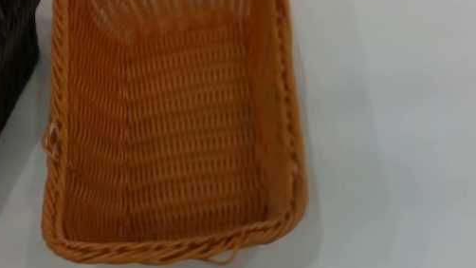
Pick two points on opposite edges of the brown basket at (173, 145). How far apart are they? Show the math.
Real size ≈ 19.6 cm
Edge pixels: (49, 124), (299, 124)
Size in the image = 299 − 49 = 250 px
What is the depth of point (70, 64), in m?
0.484
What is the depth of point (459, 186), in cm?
47.4
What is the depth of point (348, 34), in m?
0.544
